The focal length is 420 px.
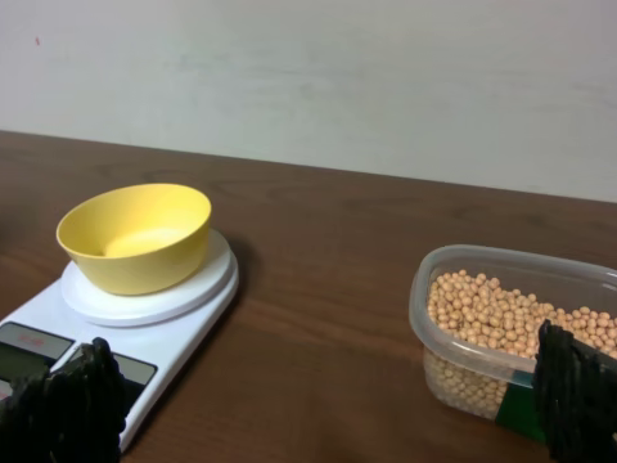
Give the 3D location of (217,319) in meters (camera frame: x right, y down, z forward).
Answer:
(-0.077, 0.075, 0.359)

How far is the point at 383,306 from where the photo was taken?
0.371 metres

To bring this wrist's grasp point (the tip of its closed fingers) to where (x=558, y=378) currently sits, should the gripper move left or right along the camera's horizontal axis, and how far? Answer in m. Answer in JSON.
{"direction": "right", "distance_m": 0.050}

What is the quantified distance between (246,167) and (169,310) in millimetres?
365

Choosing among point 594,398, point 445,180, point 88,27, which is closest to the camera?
point 594,398

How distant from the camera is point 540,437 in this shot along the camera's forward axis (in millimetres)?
256

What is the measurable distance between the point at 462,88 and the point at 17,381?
54.4 centimetres

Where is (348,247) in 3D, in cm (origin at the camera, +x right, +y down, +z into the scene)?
(4.4, 1.7, 45.3)

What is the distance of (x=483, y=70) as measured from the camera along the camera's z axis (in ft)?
1.674

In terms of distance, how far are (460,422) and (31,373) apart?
11.54 inches

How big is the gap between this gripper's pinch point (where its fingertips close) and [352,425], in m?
0.202

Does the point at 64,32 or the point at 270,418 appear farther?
the point at 64,32

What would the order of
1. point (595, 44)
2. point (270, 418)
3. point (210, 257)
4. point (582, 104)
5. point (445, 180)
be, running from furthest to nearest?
1. point (445, 180)
2. point (582, 104)
3. point (595, 44)
4. point (210, 257)
5. point (270, 418)

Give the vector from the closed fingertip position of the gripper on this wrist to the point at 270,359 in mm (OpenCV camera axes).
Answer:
(-31, 64, 226)

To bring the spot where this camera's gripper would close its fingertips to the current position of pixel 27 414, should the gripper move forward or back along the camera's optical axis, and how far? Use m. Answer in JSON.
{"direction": "back", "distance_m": 0.027}

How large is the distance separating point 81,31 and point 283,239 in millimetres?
503

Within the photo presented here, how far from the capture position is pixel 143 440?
26.5 centimetres

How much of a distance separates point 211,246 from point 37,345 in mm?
151

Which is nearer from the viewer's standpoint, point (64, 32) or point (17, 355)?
point (17, 355)

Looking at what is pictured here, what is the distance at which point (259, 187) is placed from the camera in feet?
1.929

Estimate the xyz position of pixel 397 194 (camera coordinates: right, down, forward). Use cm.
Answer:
(12.2, -5.0, 56.5)

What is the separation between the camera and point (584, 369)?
77 mm

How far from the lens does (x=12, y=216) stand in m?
0.520

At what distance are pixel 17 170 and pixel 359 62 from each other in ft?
1.772

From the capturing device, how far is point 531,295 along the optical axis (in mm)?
302

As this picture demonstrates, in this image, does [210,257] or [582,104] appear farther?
[582,104]

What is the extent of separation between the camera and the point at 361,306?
0.372 m
